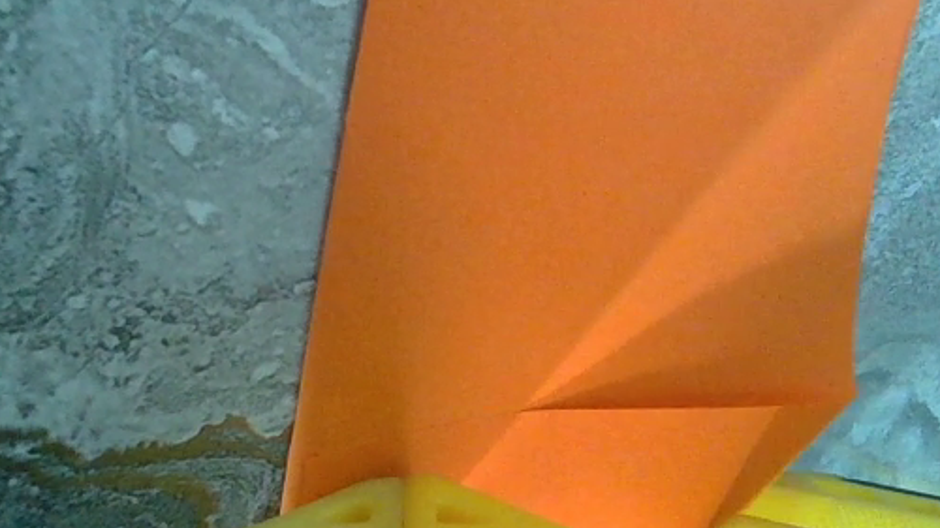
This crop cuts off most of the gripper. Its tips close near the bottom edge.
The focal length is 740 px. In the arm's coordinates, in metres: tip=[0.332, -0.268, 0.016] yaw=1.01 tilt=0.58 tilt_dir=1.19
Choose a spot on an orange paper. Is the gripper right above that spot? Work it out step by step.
Orange paper: at (643, 6)
Where the gripper would land: (395, 517)
Error right in the image: about 0.034 m
Error up in the image: about 0.060 m
Image right, in the arm's axes = (cos(yaw), sin(yaw)) = (cos(1.01), sin(1.01)) = (0.532, 0.847)
Image up, in the arm's axes = (-sin(yaw), cos(yaw)) = (-0.847, 0.532)
Move = error right * image right + error up * image up = 0.034 * (0.532, 0.847) + 0.060 * (-0.847, 0.532) = (-0.033, 0.061) m
Goal = tip + move = (0.332, -0.268) + (-0.033, 0.061) = (0.299, -0.207) m
Distance to move = sqrt((-0.033)^2 + 0.061^2) = 0.069 m
Lined up (within 0.02 m)? 0.069 >= 0.02, so no
